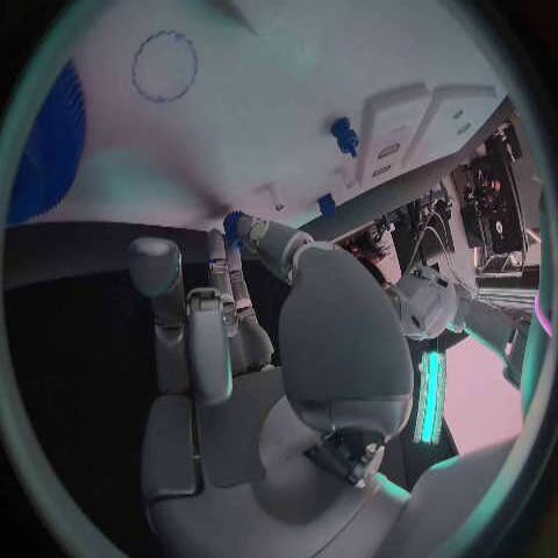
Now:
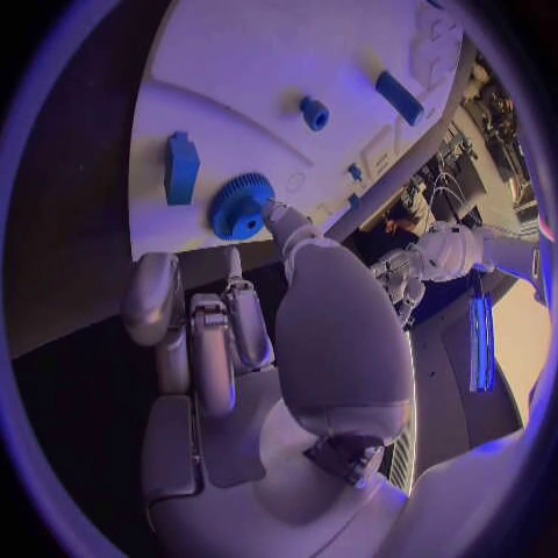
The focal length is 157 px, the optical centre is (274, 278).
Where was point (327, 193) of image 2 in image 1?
[279, 162]
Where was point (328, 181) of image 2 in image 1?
[283, 127]
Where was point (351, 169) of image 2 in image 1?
[340, 127]
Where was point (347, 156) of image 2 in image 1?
[338, 77]
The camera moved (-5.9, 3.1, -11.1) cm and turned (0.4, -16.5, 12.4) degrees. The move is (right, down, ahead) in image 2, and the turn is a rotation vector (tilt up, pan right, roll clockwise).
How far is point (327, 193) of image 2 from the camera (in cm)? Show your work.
Same point in image 1: (279, 162)
Lens distortion: too large to triangulate
Estimated depth ≈ 20.9 cm
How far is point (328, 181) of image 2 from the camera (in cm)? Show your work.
Same point in image 1: (283, 127)
Lens distortion: too large to triangulate
Estimated depth ≈ 18.2 cm
